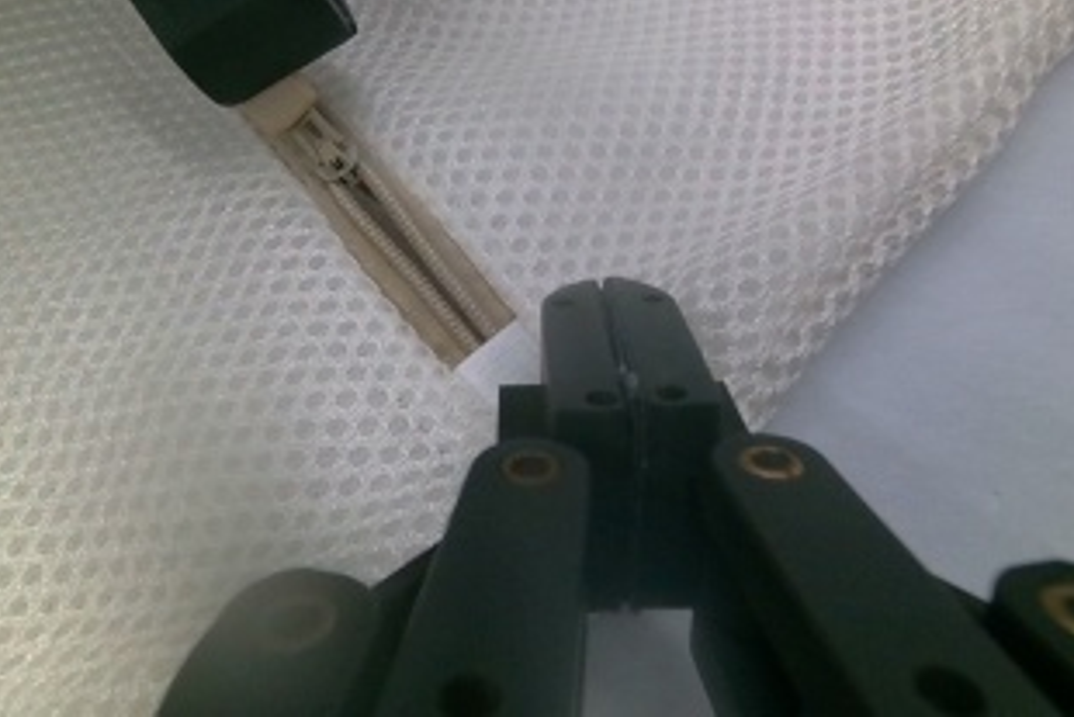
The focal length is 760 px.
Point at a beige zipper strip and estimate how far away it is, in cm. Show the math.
Location: (407, 254)
Edges: (343, 242), (403, 190)
Size in pixels = √((403 − 343)² + (242 − 190)²) = 79 px
True size ≈ 1.3 cm
Distance from the camera = focal length × true size ÷ size in pixels = 760 × 1.3 ÷ 79 = 12.5 cm
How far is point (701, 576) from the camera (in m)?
0.07
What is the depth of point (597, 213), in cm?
10.9
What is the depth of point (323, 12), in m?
0.11
